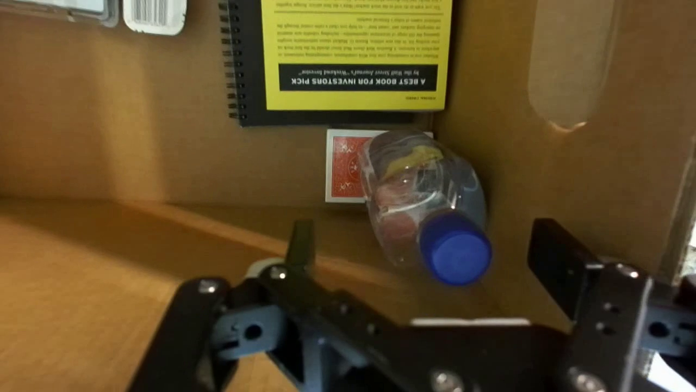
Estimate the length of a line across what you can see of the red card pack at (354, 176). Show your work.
Real size ≈ 6.5 cm
Edge pixels: (354, 202), (356, 129)
Apparent size = sqrt((356 - 354)^2 + (202 - 129)^2) = 73 px
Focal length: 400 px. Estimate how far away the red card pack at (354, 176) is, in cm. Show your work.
Distance from the camera = focal length * real size / apparent size = 400 * 6.5 / 73 = 35.6 cm
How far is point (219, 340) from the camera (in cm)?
10.1
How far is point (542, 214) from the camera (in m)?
0.17
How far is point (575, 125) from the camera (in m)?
0.16
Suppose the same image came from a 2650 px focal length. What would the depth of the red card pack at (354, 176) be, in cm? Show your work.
Distance from the camera = focal length * real size / apparent size = 2650 * 6.5 / 73 = 236.0 cm
